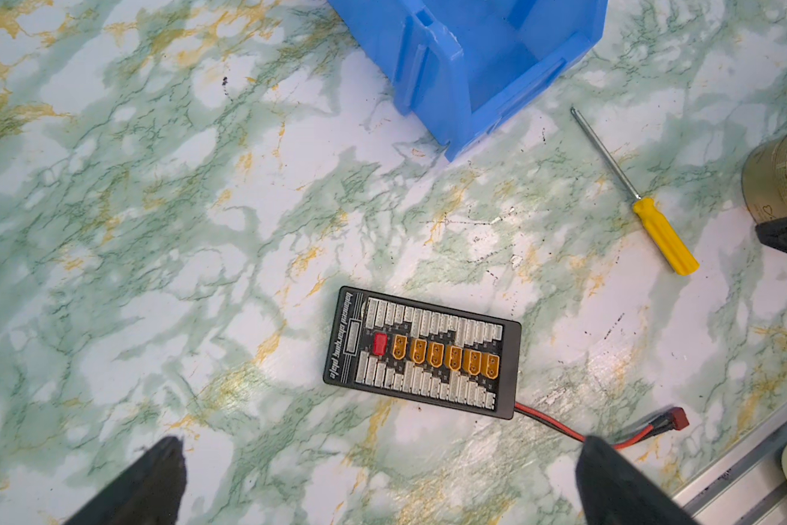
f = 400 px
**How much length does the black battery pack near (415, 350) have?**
~14.2 centimetres

